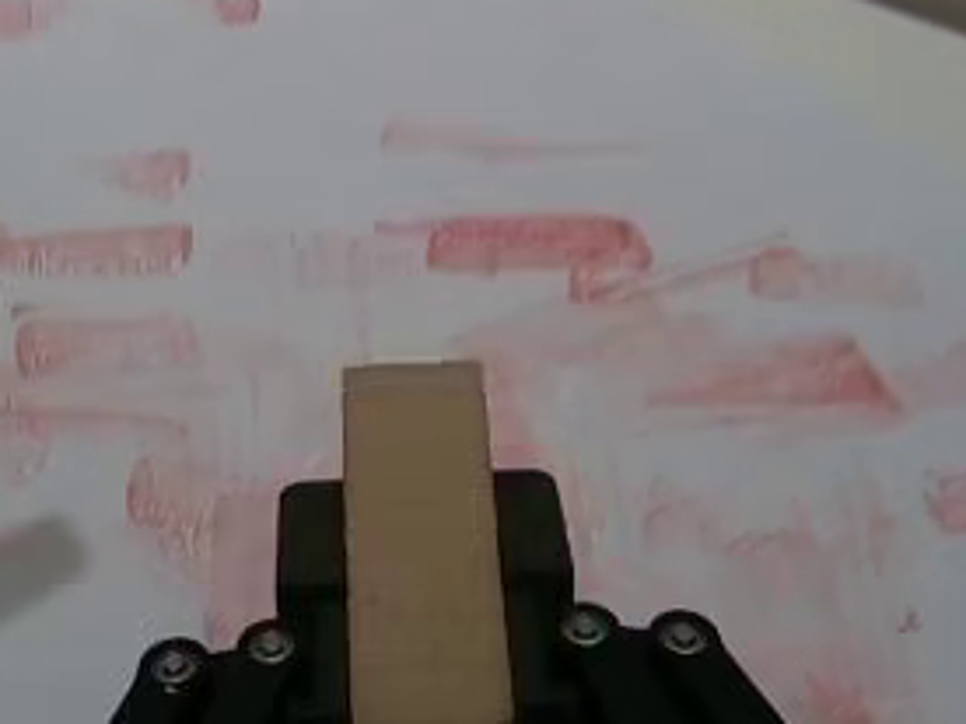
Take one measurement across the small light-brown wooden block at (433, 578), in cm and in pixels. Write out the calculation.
Real size ≈ 1.6 cm
Endpoints: (350, 581), (497, 576)
Size in the image = √((497 − 350)² + (581 − 576)²) = 147 px
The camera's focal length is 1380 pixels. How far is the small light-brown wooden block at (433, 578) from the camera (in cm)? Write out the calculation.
Distance = focal length × real size / size in the image = 1380 × 1.6 / 147 = 15.0 cm
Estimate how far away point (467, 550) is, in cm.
15.0
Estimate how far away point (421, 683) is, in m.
0.142
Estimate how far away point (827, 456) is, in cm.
23.7
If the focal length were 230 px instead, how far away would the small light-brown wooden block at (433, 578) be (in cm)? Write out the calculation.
Distance = focal length × real size / size in the image = 230 × 1.6 / 147 = 2.5 cm
